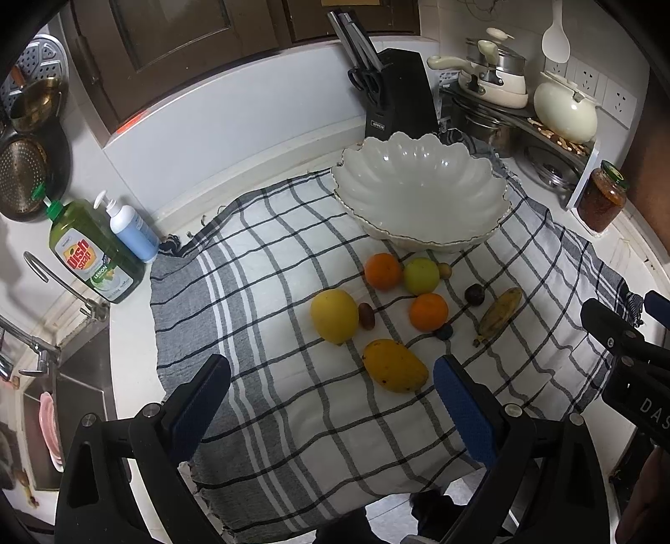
camera-to-surface at <439, 278> distance (cm)	30.6
distance from camera to the surface at <382, 174> (cm)	44.7
shallower of the surface at <299, 437> and the surface at <267, 153>	surface at <299, 437>
the surface at <292, 499> distance to camera (cm)	20.0
direct distance the surface at <299, 437>–the surface at <316, 269> (cm)	22.8
the surface at <155, 233> rearward offset from the surface at <316, 269> (cm)	8.1
